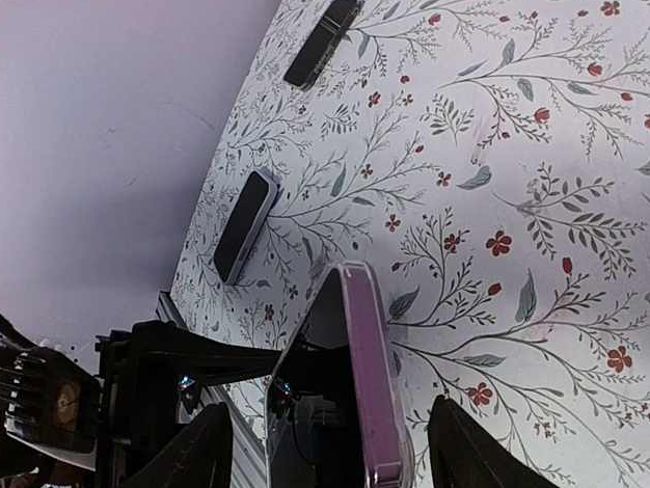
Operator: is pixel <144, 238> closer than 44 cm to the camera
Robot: no
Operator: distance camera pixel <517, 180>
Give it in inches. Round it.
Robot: 8 in
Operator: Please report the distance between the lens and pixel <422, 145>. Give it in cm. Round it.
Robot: 27 cm
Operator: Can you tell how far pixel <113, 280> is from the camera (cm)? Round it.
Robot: 64 cm
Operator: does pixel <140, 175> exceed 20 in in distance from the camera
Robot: yes
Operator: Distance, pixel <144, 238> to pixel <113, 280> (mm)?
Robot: 114 mm
